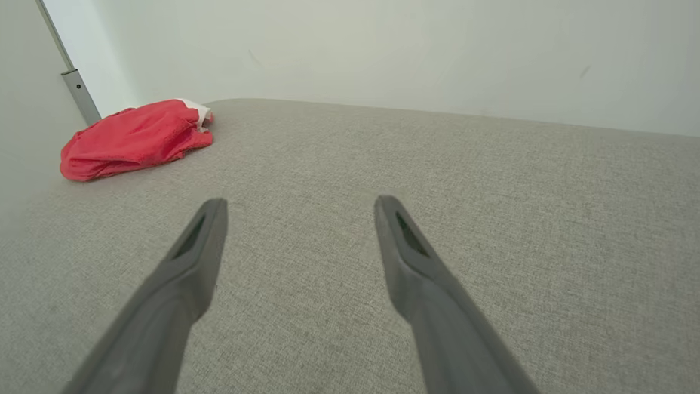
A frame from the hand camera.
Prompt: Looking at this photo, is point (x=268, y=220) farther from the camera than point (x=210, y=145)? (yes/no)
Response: No

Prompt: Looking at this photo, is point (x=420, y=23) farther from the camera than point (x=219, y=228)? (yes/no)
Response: Yes

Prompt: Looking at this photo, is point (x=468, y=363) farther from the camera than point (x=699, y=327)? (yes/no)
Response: No

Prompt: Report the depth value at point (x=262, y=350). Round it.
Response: 20cm

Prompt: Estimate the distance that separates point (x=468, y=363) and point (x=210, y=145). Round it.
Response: 40cm

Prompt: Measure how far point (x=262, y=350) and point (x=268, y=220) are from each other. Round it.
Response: 10cm

